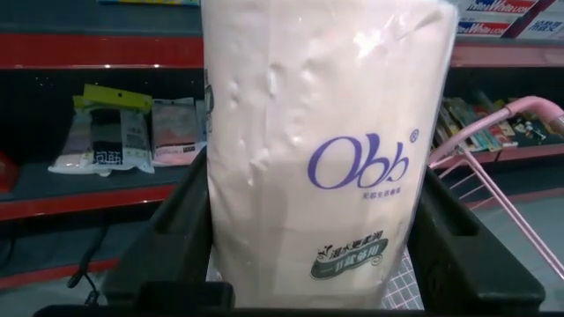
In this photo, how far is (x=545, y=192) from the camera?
1.364 m

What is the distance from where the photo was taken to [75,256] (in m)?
0.934

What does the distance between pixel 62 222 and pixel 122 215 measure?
18.9 centimetres

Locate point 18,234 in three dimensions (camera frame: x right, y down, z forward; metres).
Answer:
(-0.861, 0.250, 0.935)

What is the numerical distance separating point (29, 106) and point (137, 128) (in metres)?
0.285

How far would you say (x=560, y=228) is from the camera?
4.440 ft

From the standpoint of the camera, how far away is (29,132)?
712mm

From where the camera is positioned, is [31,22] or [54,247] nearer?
[31,22]

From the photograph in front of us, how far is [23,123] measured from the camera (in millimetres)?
723

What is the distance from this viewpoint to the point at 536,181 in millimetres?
1362

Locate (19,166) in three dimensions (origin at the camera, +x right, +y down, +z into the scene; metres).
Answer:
(-0.607, 0.019, 0.663)

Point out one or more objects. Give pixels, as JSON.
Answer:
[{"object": "peach toilet-paper pack", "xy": [326, 151]}]

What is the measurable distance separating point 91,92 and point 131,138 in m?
0.152

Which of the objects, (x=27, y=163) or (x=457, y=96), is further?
(x=457, y=96)

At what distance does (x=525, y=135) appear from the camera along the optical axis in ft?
3.410

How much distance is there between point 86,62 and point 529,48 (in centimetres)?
75.5

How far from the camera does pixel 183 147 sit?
72.0 centimetres

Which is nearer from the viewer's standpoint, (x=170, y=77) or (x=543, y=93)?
(x=170, y=77)
